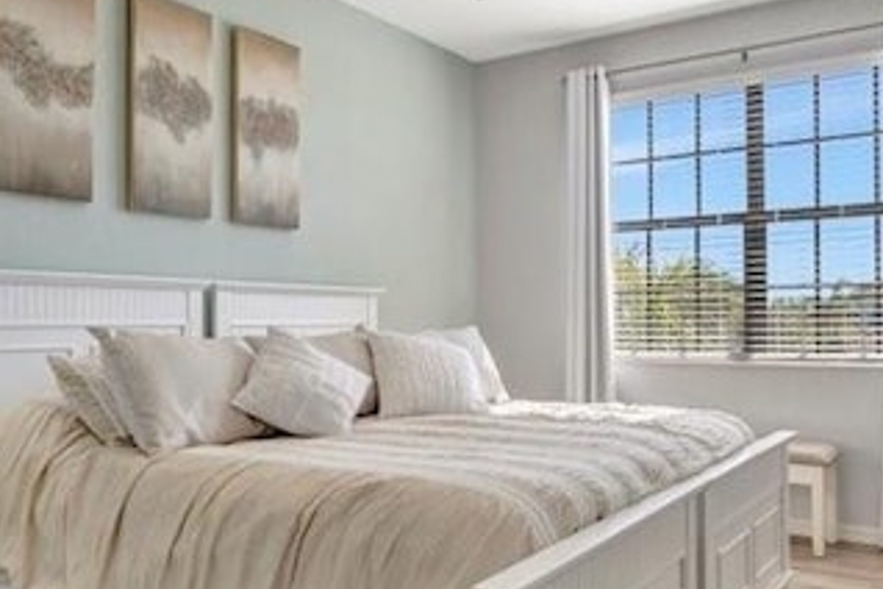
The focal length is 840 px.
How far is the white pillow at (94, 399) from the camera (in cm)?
235.9
